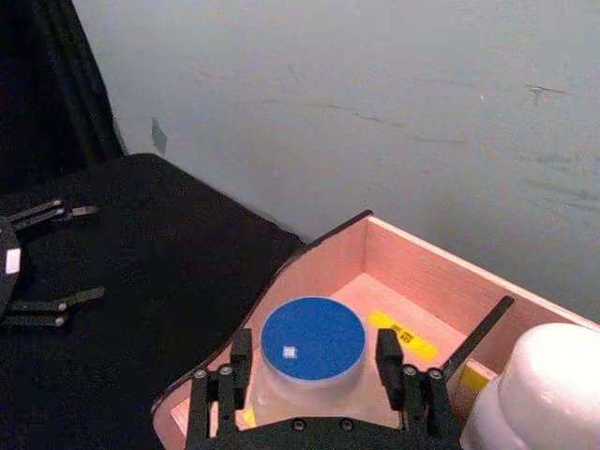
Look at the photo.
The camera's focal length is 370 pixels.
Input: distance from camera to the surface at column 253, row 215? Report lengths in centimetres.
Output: 53.6
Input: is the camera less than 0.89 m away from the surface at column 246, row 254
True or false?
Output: true
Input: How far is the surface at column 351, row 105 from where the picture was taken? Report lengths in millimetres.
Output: 336
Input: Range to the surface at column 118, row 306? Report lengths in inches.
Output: 15.9
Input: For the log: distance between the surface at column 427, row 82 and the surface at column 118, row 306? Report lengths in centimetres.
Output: 37.7
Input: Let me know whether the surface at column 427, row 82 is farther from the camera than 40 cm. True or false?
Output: false
